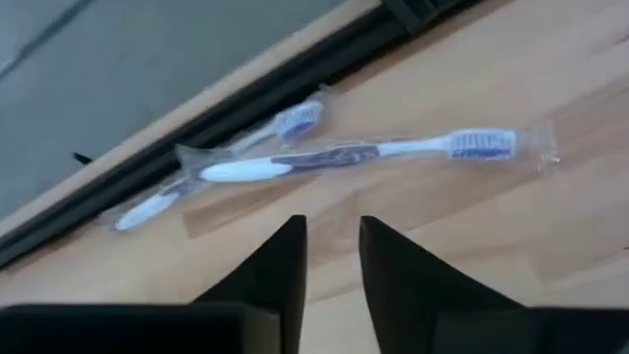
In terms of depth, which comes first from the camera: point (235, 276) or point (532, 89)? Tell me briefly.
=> Looking at point (235, 276) and point (532, 89), the camera sits closer to point (235, 276).
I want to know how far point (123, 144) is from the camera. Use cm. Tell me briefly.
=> Looking through the camera, point (123, 144) is about 27 cm away.
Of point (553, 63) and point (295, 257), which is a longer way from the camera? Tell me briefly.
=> Between point (553, 63) and point (295, 257), the greater distance from the camera belongs to point (553, 63).
